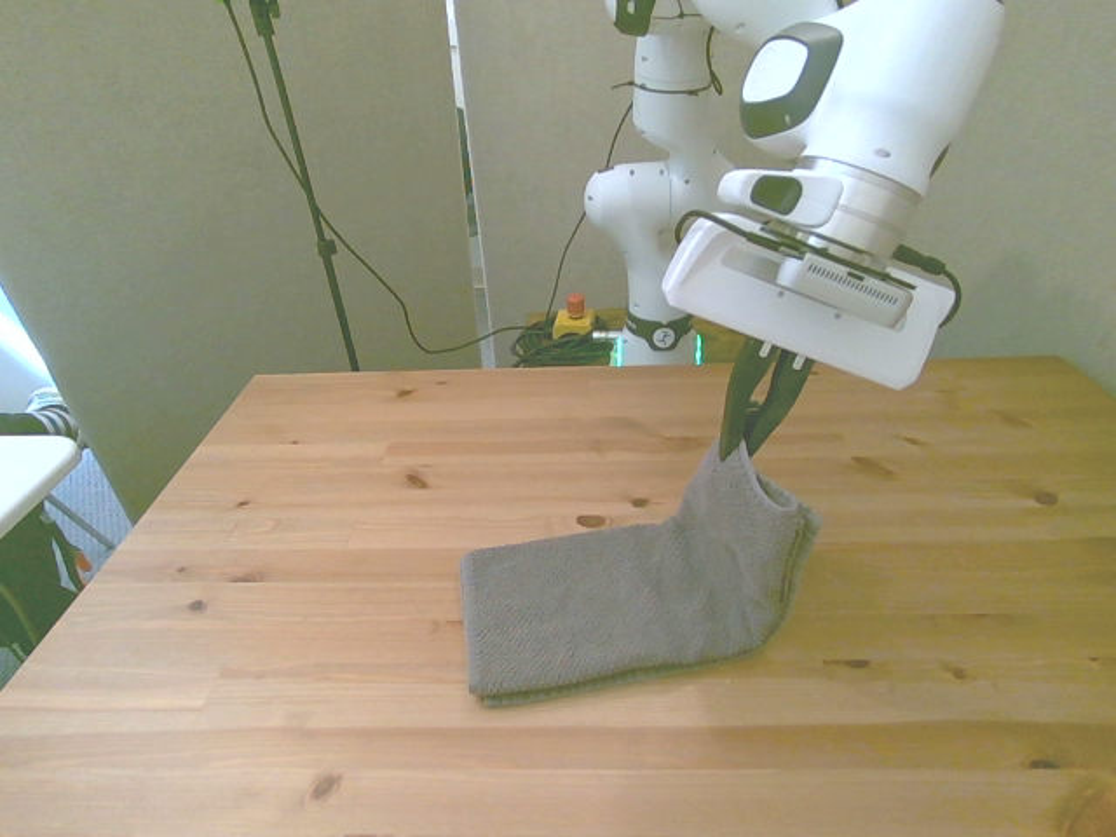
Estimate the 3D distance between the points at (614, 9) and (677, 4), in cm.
7.3
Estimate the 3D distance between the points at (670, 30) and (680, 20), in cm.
2.3
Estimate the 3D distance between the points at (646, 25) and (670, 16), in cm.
3.0
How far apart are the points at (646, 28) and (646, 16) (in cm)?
2.3
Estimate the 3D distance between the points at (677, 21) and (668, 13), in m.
0.02
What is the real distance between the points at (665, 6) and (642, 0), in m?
0.03
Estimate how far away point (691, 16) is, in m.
0.79
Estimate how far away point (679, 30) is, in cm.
81.6
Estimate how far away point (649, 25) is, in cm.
80.2
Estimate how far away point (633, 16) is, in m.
0.79
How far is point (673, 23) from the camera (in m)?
0.80
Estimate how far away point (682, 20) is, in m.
0.79
